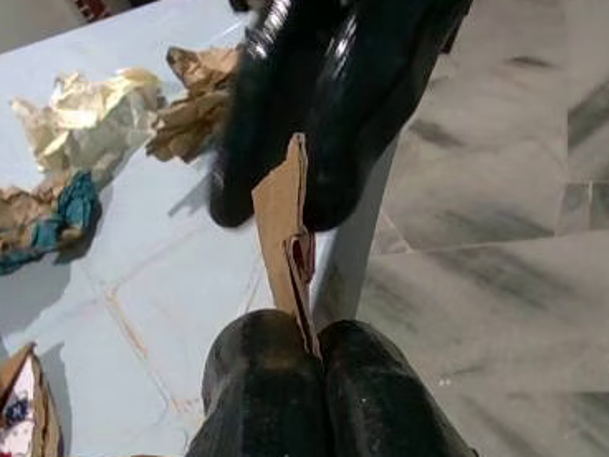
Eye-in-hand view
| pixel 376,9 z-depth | 15.9 centimeters |
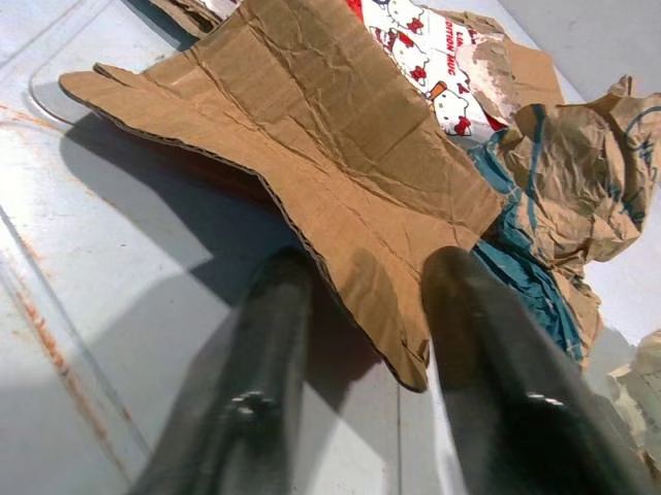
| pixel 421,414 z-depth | 11.1 centimeters |
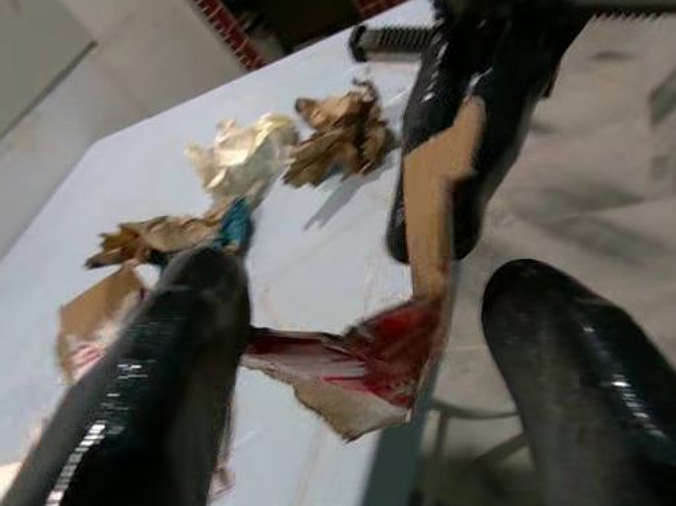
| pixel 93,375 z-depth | 6.4 centimeters |
